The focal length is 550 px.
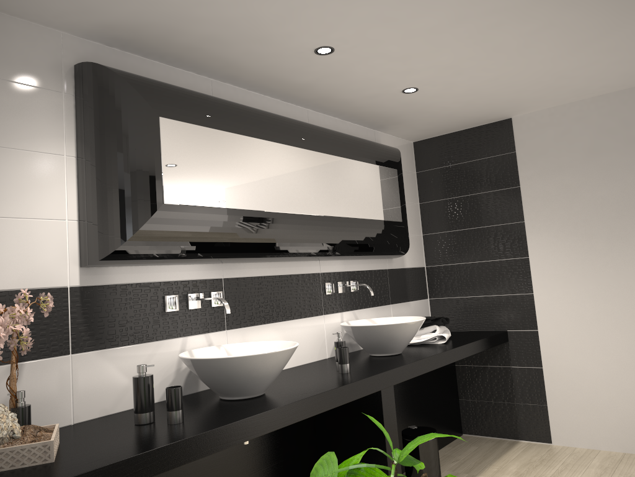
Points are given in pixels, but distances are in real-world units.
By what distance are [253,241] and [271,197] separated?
267 millimetres

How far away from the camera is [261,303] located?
318cm

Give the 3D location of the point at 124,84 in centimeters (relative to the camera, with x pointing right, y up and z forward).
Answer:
(-84, 59, 239)

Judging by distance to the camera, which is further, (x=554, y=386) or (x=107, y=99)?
(x=554, y=386)

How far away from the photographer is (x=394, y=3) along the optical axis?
242 centimetres

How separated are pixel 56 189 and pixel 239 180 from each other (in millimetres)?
857

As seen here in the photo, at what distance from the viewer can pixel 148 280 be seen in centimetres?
261

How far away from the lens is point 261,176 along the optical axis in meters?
2.94

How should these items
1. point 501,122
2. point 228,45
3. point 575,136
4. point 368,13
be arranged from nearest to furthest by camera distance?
point 368,13, point 228,45, point 575,136, point 501,122

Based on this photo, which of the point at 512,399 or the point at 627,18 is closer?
the point at 627,18

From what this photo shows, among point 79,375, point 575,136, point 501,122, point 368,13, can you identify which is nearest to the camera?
point 79,375

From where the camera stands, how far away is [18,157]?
2212 millimetres

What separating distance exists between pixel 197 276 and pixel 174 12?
50.3 inches

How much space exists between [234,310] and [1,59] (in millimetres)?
1614

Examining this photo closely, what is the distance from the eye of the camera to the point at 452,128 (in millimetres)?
4595

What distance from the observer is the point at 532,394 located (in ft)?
13.8

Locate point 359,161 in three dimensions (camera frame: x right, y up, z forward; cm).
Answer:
(28, 40, 372)

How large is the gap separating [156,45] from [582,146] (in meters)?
3.10

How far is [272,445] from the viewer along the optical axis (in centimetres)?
284

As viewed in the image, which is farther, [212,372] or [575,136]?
[575,136]

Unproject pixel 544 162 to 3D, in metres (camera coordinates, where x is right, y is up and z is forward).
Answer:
(1.75, 0.45, 4.23)

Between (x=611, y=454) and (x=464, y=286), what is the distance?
5.10 ft

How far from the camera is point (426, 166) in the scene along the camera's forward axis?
15.9 ft
